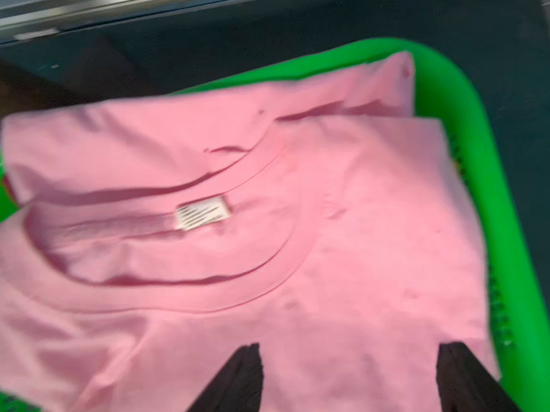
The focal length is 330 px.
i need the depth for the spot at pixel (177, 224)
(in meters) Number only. 0.23
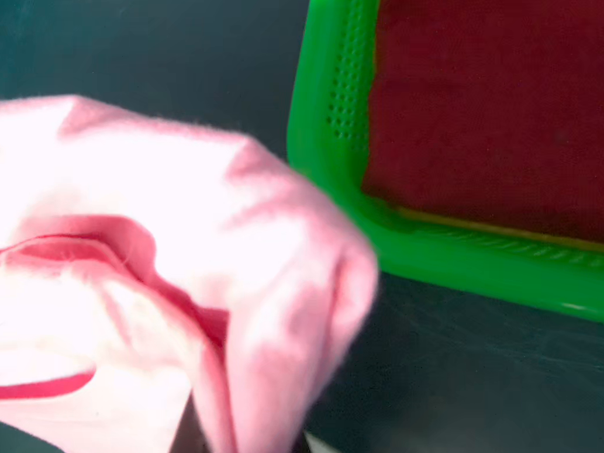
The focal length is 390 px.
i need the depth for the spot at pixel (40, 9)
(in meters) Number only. 0.47
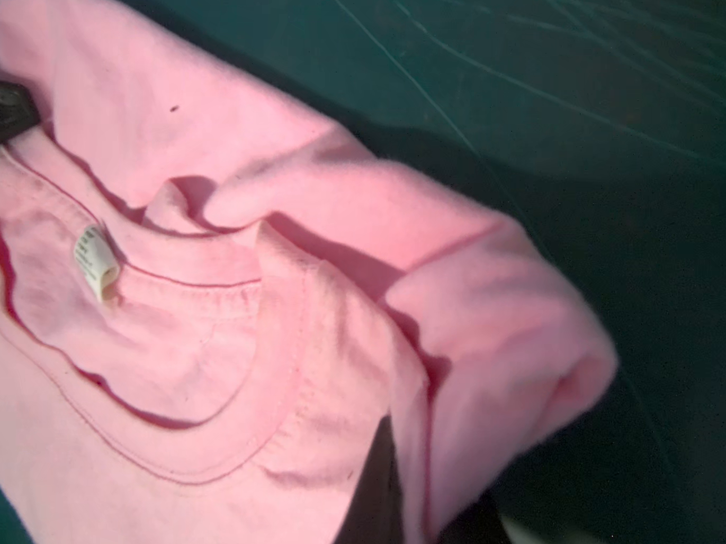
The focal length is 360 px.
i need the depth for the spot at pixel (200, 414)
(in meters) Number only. 0.13
